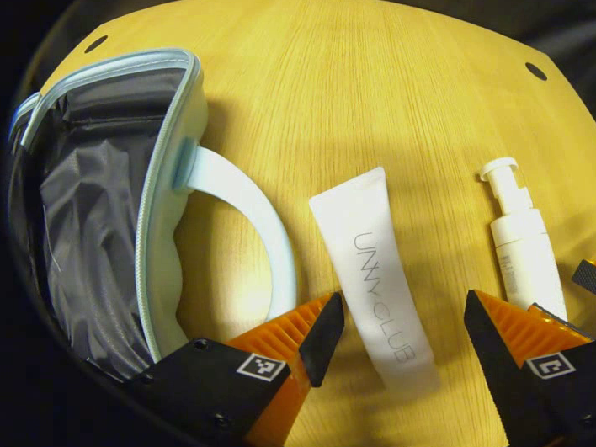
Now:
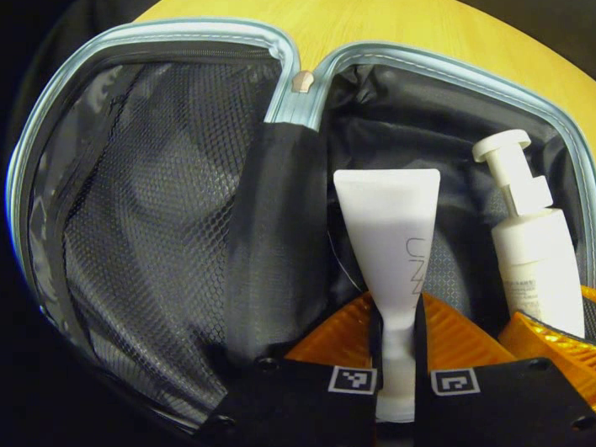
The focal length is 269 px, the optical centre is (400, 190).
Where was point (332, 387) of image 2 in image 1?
on the gripper
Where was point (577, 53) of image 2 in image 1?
[440, 3]
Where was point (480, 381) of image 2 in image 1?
on the gripper
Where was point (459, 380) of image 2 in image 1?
on the gripper
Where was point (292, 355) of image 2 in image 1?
on the gripper
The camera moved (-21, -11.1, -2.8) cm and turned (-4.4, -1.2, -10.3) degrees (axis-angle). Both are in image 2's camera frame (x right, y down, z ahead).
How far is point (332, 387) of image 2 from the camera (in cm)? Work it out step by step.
In image 1: it moves with the camera, so can't triangulate
Estimated depth ≈ 5.3 cm
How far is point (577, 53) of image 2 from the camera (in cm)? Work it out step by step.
In image 1: (440, 3)
Lens distortion: too large to triangulate
Estimated depth ≈ 42.1 cm
